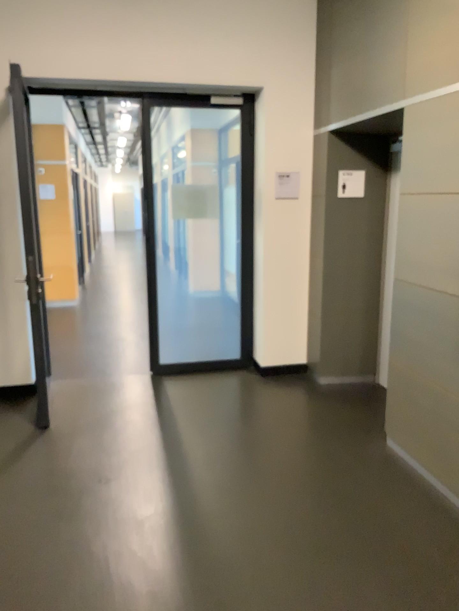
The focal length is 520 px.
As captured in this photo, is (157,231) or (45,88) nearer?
(45,88)

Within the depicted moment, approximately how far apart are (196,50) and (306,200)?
1478 millimetres

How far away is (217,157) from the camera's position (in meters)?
4.49

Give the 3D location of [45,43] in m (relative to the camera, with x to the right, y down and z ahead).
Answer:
(-1.34, -1.88, 3.78)

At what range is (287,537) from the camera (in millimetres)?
2445

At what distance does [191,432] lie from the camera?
3539 millimetres

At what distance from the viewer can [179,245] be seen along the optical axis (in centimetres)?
459

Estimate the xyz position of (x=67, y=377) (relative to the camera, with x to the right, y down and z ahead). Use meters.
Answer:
(-1.42, 0.69, 4.55)

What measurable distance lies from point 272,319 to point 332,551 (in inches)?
95.1

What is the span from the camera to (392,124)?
364 cm

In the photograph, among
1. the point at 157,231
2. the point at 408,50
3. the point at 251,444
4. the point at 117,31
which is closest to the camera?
the point at 408,50

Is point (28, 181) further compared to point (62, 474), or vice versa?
point (28, 181)

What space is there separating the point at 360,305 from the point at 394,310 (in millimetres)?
1195

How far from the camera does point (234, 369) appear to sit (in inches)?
191

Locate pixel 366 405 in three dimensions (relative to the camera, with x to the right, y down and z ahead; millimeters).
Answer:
(1061, 828, 3994)

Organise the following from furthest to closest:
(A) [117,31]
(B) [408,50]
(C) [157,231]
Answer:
(C) [157,231] → (A) [117,31] → (B) [408,50]

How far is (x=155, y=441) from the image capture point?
11.1 feet

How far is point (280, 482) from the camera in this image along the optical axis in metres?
2.90

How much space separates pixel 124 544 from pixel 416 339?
1.89m

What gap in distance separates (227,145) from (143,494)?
2.97 m

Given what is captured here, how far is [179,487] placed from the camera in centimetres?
287

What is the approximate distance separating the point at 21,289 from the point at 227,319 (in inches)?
70.7

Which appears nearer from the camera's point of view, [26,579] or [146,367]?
[26,579]
